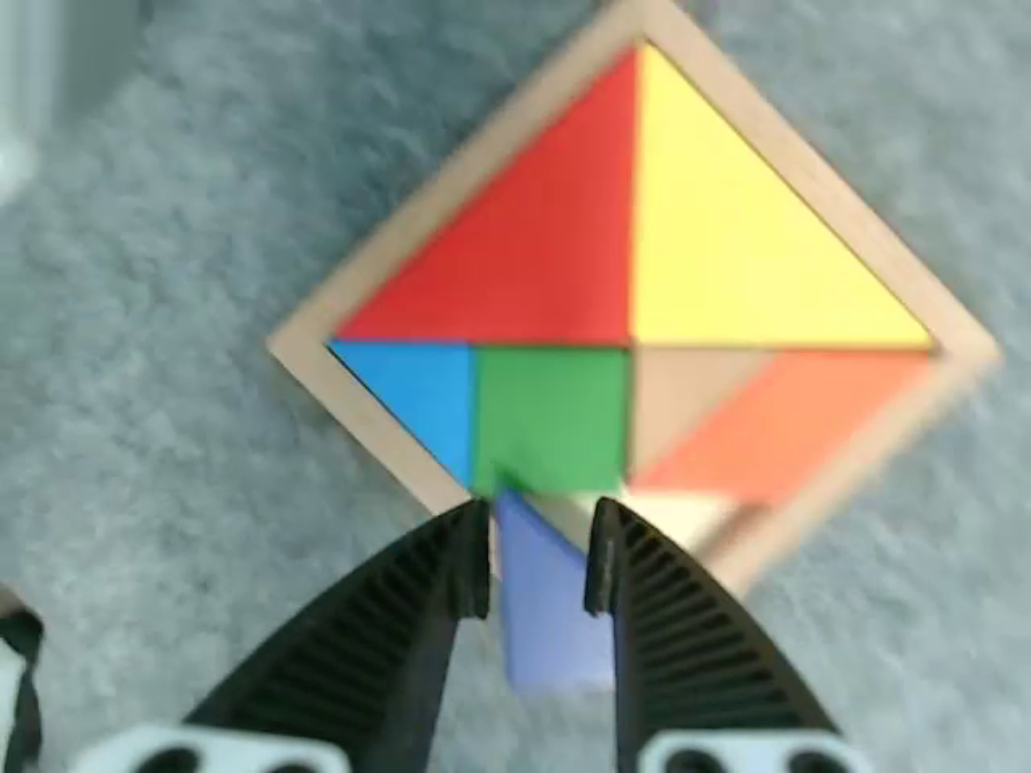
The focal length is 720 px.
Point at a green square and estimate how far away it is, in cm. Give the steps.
Position in the image: (550, 403)
Edge pixels: (477, 420), (625, 423)
Size in pixels = sqrt((625 - 477)^2 + (423 - 420)^2) = 148 px
Physical size ≈ 3.5 cm
Depth = focal length * physical size / size in pixels = 720 * 3.5 / 148 = 17.0 cm
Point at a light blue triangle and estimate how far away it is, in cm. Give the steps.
Position in the image: (421, 379)
Edge pixels: (397, 416), (469, 347)
Size in pixels = sqrt((469 - 397)^2 + (416 - 347)^2) = 100 px
Physical size ≈ 2.4 cm
Depth = focal length * physical size / size in pixels = 720 * 2.4 / 100 = 17.3 cm
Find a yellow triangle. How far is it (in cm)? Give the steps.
Position in the image: (738, 266)
Edge pixels: (637, 339), (791, 190)
Size in pixels = sqrt((791 - 637)^2 + (339 - 190)^2) = 214 px
Physical size ≈ 4.9 cm
Depth = focal length * physical size / size in pixels = 720 * 4.9 / 214 = 16.5 cm
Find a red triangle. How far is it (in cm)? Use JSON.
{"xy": [527, 266], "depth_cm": 16.8}
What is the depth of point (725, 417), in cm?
17.1
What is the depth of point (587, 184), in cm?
16.6
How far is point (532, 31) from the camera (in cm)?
17.1
